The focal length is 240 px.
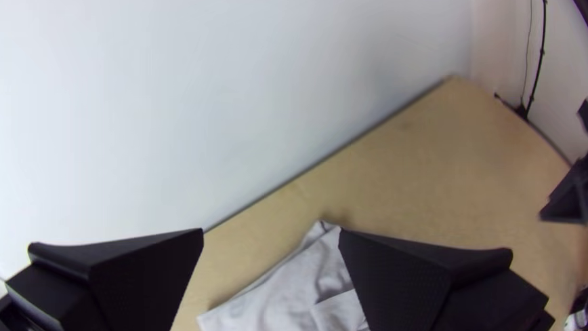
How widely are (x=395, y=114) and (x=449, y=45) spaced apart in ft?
1.032

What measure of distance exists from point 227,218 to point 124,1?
47.7 cm

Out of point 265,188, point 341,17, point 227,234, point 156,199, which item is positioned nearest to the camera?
point 341,17

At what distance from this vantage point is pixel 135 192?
0.355m

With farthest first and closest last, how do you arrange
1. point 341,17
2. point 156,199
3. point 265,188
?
point 265,188, point 156,199, point 341,17

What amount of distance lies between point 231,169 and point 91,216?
312 millimetres

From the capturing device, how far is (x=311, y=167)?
1.792 feet

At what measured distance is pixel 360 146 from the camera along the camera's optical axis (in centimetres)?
50.4

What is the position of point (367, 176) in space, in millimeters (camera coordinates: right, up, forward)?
(147, -21, 452)

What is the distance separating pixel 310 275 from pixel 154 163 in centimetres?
31.3

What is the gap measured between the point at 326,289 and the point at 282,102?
31.5 cm

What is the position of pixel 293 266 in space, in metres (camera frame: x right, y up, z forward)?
(0.002, -0.152, 0.333)

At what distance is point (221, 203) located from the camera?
1.574 ft

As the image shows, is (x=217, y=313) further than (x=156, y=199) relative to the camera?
No

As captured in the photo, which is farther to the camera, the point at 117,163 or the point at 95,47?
the point at 117,163

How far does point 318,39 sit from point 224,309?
479mm

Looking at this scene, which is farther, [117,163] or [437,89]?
[437,89]

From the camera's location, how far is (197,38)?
0.880 ft

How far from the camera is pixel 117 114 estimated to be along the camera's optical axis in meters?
0.266

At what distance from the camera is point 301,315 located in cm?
28.8

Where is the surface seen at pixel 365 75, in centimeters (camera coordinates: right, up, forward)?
(15.3, 18.9, 45.4)

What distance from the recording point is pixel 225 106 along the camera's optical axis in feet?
1.167

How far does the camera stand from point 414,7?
0.393 m
